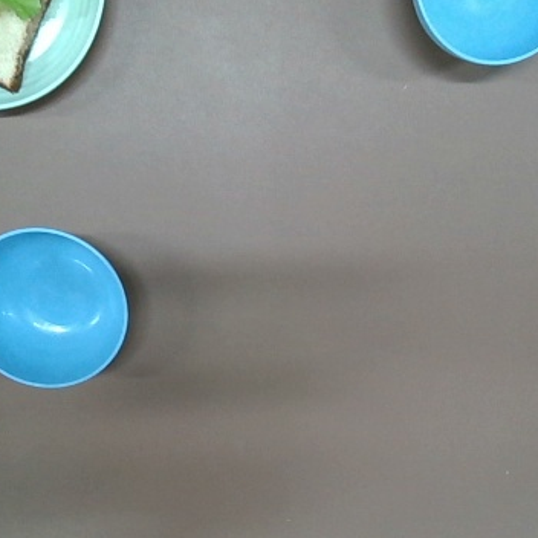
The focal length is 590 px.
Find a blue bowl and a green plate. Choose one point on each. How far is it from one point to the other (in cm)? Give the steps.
Blue bowl: at (43, 301), depth ≈ 52.5 cm
Green plate: at (68, 31), depth ≈ 46.5 cm
Difference across the image ≈ 21.4 cm
Depth difference = 52.5 − 46.5 = 6.0 cm
Total distance = √(difference across the image² + depth difference²) = √(21.4² + 6.0²) = 22.2 cm
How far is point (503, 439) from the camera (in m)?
0.614
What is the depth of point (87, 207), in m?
0.514
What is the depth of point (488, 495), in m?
0.635
